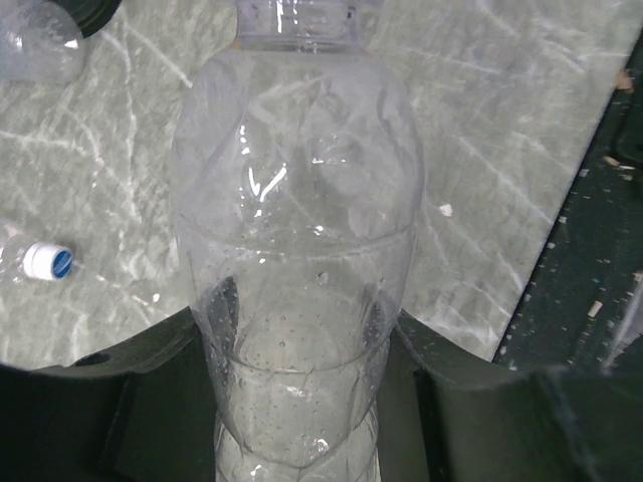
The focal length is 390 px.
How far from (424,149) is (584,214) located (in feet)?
0.40

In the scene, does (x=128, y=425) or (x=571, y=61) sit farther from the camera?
(x=571, y=61)

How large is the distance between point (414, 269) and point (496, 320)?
0.07 m

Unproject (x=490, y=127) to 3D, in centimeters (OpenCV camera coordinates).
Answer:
(13.1, -8.9, 29.9)

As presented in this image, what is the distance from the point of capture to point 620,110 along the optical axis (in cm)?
28.4

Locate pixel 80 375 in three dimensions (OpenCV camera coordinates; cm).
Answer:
(-3.7, 2.1, 6.1)

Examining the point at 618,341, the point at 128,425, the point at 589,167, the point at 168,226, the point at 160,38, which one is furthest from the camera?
the point at 160,38

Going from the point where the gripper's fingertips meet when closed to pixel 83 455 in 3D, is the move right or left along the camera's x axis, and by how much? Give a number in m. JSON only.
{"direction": "left", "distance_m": 0.027}

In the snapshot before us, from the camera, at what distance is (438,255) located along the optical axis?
293mm

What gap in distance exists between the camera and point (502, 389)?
0.136ft

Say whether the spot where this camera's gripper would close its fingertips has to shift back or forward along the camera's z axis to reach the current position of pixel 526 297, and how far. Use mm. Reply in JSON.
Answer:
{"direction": "forward", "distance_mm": 128}

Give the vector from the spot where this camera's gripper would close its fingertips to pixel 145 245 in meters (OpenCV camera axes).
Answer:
(-0.143, -0.016, 0.185)

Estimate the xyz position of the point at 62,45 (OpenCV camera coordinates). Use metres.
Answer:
(-0.235, -0.180, 0.354)

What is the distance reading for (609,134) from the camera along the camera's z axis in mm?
283

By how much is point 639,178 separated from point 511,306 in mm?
127

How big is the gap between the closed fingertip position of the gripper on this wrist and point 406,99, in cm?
22.3

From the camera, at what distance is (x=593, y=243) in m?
0.27

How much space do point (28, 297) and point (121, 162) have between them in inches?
5.76

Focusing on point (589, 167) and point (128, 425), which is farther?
point (589, 167)

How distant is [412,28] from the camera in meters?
0.32

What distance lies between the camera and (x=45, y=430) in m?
0.05

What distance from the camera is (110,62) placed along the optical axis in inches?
14.47

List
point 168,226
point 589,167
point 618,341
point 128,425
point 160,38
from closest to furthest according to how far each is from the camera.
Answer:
point 128,425, point 618,341, point 589,167, point 168,226, point 160,38

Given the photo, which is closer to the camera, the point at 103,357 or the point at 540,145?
the point at 103,357

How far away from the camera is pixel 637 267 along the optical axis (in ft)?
0.87

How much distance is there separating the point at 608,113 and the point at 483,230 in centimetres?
12.5

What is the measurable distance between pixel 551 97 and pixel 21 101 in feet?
1.55
